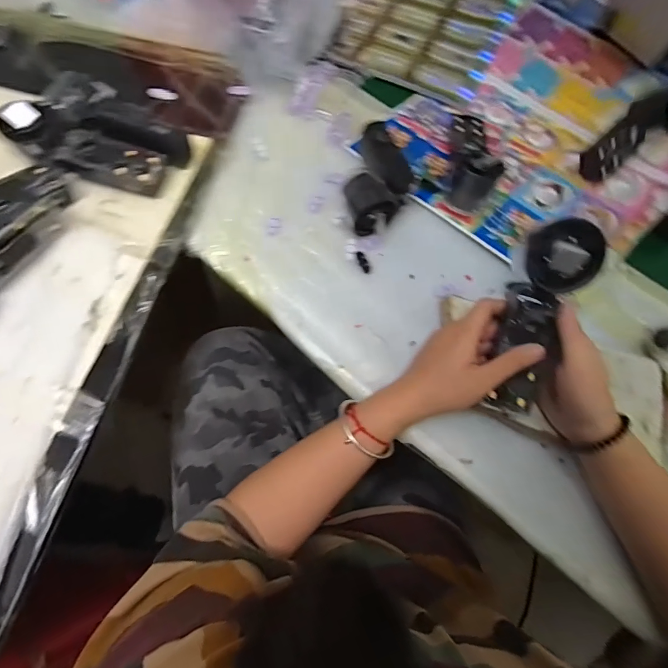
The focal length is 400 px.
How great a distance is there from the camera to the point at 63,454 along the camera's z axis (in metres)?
0.347

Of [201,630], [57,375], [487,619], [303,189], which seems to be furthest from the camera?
[303,189]

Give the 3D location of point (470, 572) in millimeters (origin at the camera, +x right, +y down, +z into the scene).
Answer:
(160, 279, 468)

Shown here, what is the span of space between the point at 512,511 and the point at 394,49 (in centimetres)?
67.7

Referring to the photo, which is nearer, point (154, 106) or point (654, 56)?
point (154, 106)

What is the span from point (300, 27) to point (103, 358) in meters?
0.471

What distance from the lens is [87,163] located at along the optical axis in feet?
1.412

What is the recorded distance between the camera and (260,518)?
34.9cm

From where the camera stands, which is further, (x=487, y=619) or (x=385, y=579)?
(x=385, y=579)

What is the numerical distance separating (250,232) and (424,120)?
0.309 metres

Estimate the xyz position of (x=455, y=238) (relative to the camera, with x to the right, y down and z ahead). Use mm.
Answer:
(143, -112, 471)

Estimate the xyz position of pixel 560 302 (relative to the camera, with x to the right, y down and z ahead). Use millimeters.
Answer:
(181, -25, 321)

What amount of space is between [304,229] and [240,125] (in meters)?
0.173

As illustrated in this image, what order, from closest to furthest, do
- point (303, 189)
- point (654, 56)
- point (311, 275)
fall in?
point (311, 275)
point (303, 189)
point (654, 56)

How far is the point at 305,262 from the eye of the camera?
0.452 meters

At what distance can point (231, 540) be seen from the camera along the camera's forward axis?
307mm

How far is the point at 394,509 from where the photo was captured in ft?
1.681

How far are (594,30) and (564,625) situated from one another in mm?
957

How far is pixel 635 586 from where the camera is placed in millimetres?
336

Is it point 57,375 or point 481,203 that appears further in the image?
point 481,203

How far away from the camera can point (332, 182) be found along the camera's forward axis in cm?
49.4

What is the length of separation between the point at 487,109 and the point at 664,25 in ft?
0.905

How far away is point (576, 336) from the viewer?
319 mm
